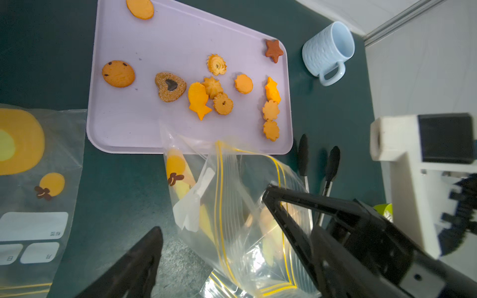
Query: As seen by the hand camera, should the hand move up or down to line up on the tray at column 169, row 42? Reply in plain English.
Result: Up, as the camera sees it.
Query: How much should the end effector move right or left, up or down, and forward or back to get to the brown star at column 274, row 51? Measure in inches. A rough figure will do. Reply in plain English.
Result: 4 inches to the right, 4 inches up and 15 inches forward to reach the brown star at column 274, row 51.
Query: how much further forward from the gripper tips to the tray
Measure in inches. A rough figure will do. Reply in plain English.
Result: Still 11 inches.
Query: What side-to-side motion aligns the claw with the tray? Measure in inches. A rough figure will do. Reply in plain English.
Result: 5 inches to the left to line up with the tray.
